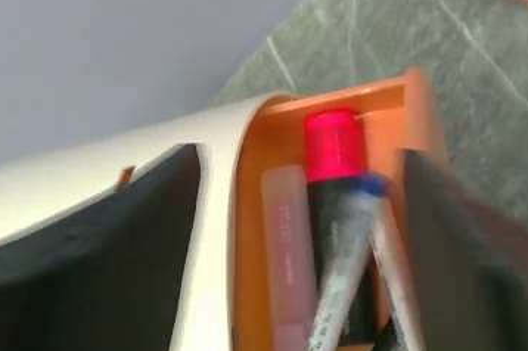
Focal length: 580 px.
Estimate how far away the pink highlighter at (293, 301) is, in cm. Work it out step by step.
Real span ≈ 2.1 cm
Edge pixels: (270, 304), (315, 300)
Span in pixels = √((315 − 270)² + (304 − 300)²) = 45 px
Depth = focal length × real span / span in pixels = 580 × 2.1 / 45 = 27.1 cm
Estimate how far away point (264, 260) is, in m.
0.27
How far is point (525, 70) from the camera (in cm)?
45.5
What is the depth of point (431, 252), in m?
0.11
